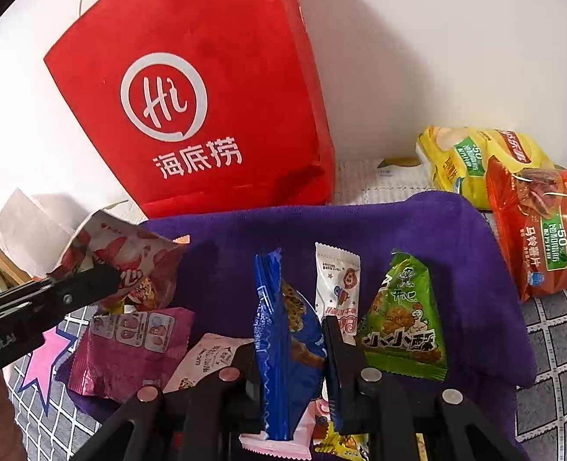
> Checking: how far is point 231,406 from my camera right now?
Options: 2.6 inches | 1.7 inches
2.6 inches
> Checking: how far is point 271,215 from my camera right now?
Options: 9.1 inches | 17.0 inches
9.1 inches
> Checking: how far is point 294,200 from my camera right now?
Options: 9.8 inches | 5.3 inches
9.8 inches
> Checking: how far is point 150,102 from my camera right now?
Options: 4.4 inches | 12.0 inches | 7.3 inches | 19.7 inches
7.3 inches
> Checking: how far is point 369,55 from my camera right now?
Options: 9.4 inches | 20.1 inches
9.4 inches
